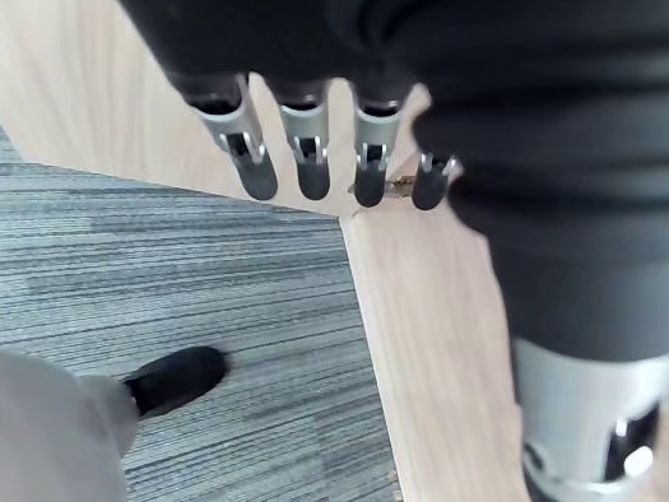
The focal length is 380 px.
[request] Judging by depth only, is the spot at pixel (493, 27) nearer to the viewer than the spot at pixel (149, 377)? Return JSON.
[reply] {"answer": true}
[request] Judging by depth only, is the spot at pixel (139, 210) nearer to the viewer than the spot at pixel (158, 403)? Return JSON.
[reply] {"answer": false}
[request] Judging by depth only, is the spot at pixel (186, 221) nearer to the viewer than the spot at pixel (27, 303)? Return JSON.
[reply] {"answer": false}
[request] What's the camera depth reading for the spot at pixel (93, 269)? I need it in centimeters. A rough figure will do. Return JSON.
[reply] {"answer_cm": 54}
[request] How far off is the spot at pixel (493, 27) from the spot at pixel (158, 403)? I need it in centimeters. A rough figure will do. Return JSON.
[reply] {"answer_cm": 55}
